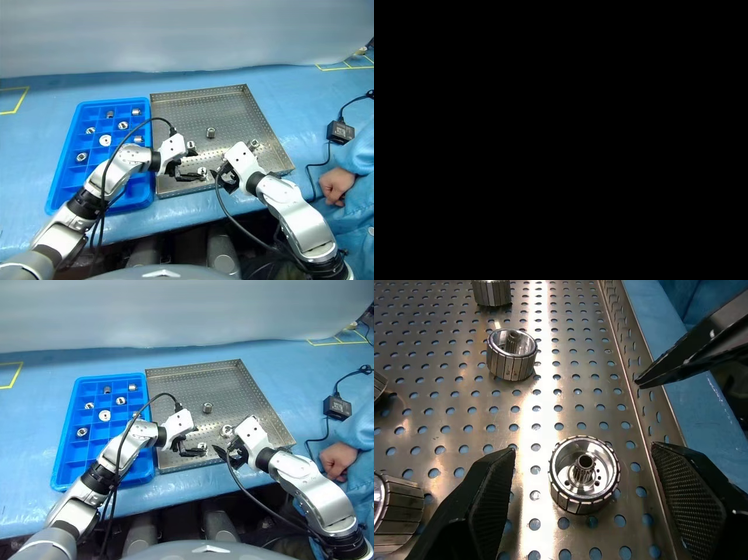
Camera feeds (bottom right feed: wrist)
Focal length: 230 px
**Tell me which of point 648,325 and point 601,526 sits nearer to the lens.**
point 601,526

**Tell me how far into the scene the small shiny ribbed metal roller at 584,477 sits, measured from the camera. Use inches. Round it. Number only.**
4

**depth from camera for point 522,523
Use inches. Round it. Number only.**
4

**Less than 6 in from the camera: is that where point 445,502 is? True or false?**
True.

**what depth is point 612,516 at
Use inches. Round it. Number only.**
5

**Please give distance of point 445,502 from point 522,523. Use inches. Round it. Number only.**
2

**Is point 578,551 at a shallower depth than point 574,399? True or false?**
True.

